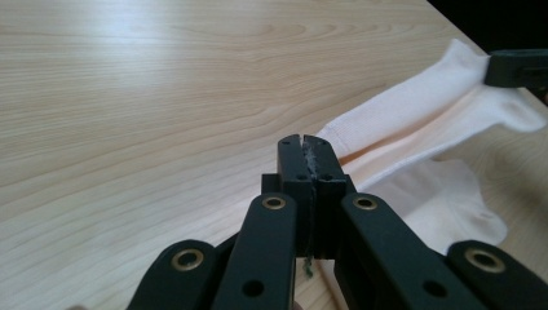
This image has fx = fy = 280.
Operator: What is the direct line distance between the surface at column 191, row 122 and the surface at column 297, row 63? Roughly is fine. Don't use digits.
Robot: One hundred twenty-four millimetres
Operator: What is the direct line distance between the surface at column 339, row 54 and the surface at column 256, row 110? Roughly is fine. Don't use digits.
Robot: One hundred forty-one millimetres
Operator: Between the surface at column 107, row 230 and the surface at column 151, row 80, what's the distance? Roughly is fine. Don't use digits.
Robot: One hundred one millimetres
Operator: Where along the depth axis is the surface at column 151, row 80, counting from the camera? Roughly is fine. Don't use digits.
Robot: One hundred eighty-three millimetres
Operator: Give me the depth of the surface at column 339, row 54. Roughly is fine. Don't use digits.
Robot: Two hundred ninety-three millimetres
